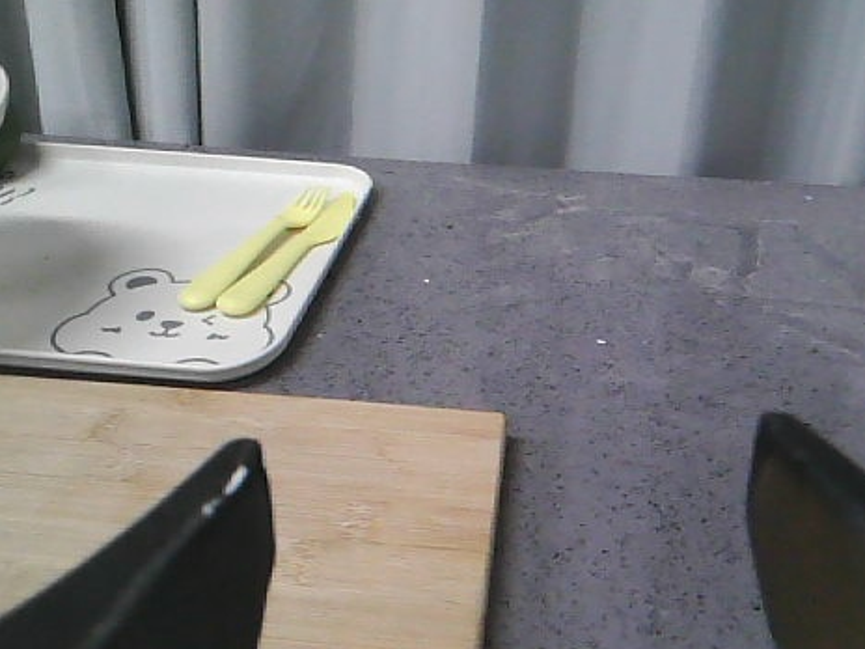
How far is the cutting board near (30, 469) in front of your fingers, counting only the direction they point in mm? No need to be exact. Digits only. 221
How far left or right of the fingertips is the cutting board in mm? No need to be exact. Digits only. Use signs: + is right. -195
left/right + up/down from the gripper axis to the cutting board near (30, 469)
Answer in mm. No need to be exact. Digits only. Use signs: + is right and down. [-195, 147]
